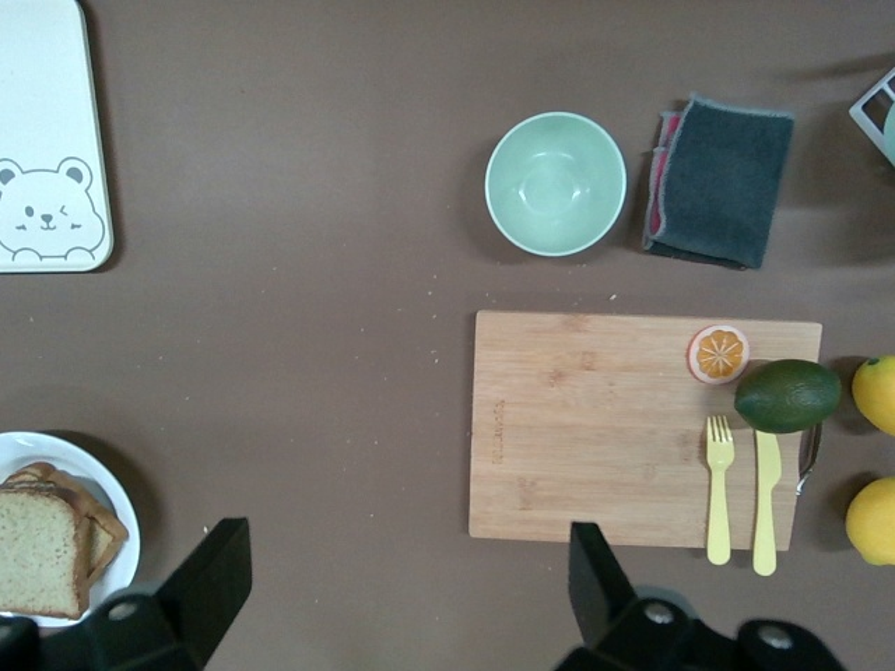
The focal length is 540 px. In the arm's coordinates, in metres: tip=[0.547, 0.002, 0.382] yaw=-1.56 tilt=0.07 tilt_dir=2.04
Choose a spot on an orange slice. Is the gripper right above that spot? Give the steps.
Orange slice: at (719, 348)
Going straight down, the gripper lands at: (461, 340)
Offset right in the image ≈ 0.247 m
Offset up in the image ≈ -0.007 m
Image right, in the arm's axes = (cos(yaw), sin(yaw)) = (cos(-1.56), sin(-1.56)) = (0.011, -1.000)
Image up, in the arm's axes = (-sin(yaw), cos(yaw)) = (1.000, 0.011)
Move = offset right × image right + offset up × image up = 0.247 × (0.011, -1.000) + (-0.007) × (1.000, 0.011) = (-0.004, -0.247) m
Goal = tip + move = (0.547, 0.002) + (-0.004, -0.247) = (0.543, -0.245) m
Length of the move = √((-0.004)² + (-0.247)²) = 0.247 m
Lined up (within 0.02 m)? 0.247 ≥ 0.02, so no
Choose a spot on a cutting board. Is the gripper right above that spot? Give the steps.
Cutting board: at (592, 408)
Going straight down, the gripper lands at: (461, 340)
Offset right in the image ≈ 0.129 m
Offset up in the image ≈ -0.067 m
Image right, in the arm's axes = (cos(yaw), sin(yaw)) = (cos(-1.56), sin(-1.56)) = (0.011, -1.000)
Image up, in the arm's axes = (-sin(yaw), cos(yaw)) = (1.000, 0.011)
Move = offset right × image right + offset up × image up = 0.129 × (0.011, -1.000) + (-0.067) × (1.000, 0.011) = (-0.066, -0.130) m
Goal = tip + move = (0.547, 0.002) + (-0.066, -0.130) = (0.481, -0.128) m
Length of the move = √((-0.066)² + (-0.130)²) = 0.146 m
Lined up (within 0.02 m)? 0.146 ≥ 0.02, so no
